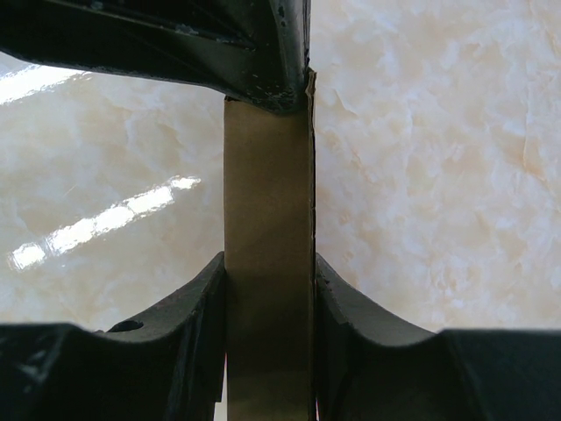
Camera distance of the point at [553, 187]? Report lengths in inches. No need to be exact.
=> 12 inches
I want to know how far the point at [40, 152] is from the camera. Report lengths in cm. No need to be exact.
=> 22 centimetres
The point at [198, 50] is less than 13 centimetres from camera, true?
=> yes
